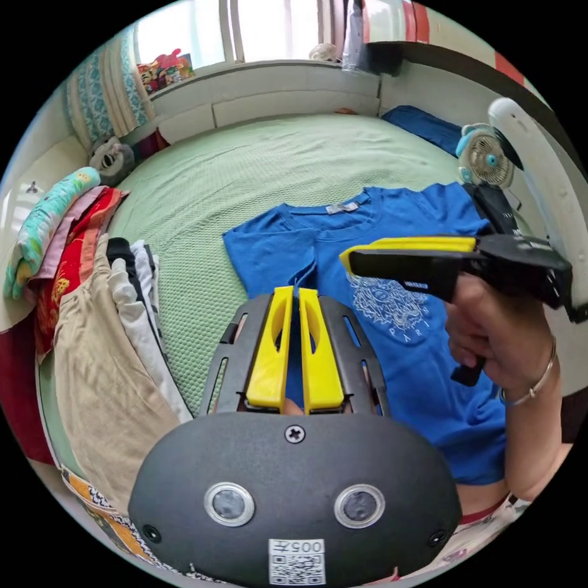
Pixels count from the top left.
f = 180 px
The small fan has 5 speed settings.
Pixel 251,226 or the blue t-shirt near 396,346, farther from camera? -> Pixel 251,226
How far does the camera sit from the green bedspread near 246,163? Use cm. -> Around 51.3 cm
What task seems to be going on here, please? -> Someone appears to be folding clothes on a bed using hand-held grippers.
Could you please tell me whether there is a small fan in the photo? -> Yes, there is a small fan on the right side.
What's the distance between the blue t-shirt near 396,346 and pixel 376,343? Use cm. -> Around 3.5 cm
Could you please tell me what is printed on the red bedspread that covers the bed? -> The bedspread is actually green, and it has a textured surface rather than a visible print.
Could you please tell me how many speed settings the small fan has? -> 5 speed settings
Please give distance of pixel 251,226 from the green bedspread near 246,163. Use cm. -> Around 37.3 cm
